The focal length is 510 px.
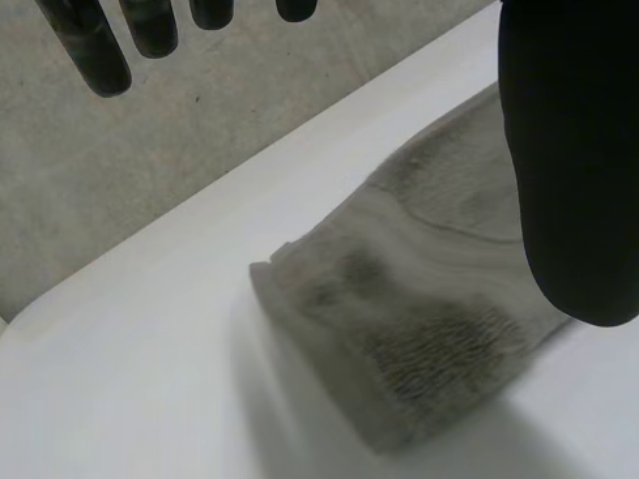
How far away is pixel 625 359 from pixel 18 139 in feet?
2.093

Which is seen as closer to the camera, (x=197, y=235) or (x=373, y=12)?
(x=197, y=235)

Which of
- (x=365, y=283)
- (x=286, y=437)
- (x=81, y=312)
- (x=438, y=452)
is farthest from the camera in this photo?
(x=81, y=312)

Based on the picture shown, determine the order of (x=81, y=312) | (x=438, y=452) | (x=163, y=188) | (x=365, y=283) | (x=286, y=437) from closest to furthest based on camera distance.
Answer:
(x=438, y=452), (x=286, y=437), (x=365, y=283), (x=81, y=312), (x=163, y=188)

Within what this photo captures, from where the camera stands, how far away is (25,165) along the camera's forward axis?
1.974 feet

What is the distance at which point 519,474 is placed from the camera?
0.157 metres

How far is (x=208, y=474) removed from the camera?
0.227 meters

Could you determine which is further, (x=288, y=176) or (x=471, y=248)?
(x=288, y=176)

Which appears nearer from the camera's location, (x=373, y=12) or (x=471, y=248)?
(x=471, y=248)

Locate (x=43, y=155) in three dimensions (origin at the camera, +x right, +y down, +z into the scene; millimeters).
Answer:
(-330, -100, 604)

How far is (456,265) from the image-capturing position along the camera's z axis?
25.1 cm

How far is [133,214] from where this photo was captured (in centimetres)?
65.6

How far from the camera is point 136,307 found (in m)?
0.431

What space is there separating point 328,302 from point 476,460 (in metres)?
0.127

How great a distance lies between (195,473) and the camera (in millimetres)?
231

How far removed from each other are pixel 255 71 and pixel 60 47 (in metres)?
0.226

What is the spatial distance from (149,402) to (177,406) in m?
0.028

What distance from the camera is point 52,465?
299 millimetres

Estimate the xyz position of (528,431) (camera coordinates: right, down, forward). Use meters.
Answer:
(0.067, 0.061, 0.167)

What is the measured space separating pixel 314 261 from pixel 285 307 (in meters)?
0.036

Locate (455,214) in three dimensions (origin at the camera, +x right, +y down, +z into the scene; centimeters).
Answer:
(7.4, -1.4, 27.9)

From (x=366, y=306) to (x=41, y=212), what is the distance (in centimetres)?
51.9

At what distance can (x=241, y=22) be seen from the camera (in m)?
0.619
